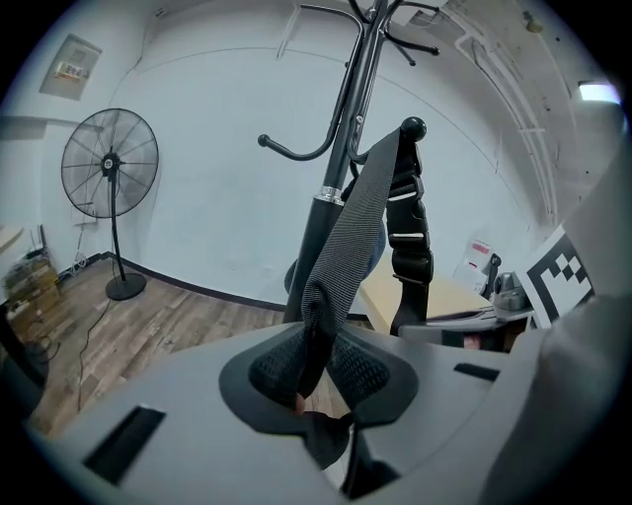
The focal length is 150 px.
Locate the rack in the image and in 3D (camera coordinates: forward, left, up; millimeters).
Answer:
(337, 185), at (211, -33, 96)

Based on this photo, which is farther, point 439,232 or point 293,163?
point 439,232

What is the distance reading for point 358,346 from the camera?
69 mm

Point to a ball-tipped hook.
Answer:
(413, 126)

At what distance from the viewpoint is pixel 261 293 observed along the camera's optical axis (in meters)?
1.29

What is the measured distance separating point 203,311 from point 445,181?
2.54m

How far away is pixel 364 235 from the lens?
0.317 ft

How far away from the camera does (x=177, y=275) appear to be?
3.934 ft

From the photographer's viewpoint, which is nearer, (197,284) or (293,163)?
(293,163)

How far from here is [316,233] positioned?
0.732 ft

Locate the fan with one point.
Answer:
[110,167]

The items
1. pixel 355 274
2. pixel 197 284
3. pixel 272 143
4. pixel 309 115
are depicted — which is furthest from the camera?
pixel 197 284

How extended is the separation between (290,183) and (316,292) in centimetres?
105.9

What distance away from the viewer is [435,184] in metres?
1.11

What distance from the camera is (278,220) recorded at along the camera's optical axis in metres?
1.09

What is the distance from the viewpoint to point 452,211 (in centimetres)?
121.4

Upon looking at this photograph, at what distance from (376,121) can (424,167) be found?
1.860ft

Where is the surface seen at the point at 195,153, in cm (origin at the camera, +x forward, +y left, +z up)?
(85.7, 93.1, 75.6)

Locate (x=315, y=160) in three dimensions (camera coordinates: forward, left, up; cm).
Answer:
(97.1, -0.3, 64.1)

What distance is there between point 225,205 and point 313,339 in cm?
121.6
